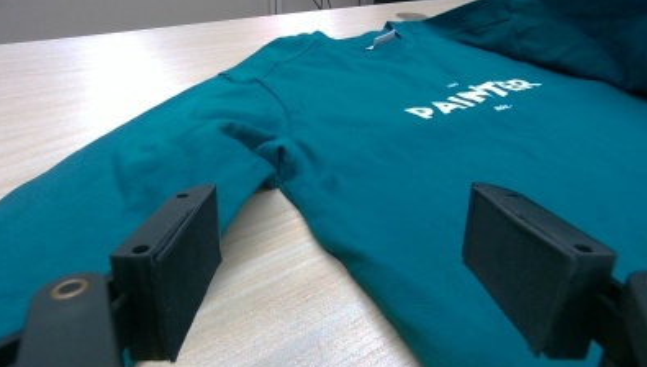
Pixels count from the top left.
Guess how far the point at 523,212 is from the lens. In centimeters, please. About 8.1 centimeters.
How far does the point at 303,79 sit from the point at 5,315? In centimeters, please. About 24.4 centimeters.
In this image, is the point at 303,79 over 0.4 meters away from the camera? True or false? False.
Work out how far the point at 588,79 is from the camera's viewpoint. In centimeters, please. About 33.4 centimeters.
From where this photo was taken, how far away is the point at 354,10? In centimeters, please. About 53.6 centimeters.
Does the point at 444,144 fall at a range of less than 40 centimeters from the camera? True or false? True.
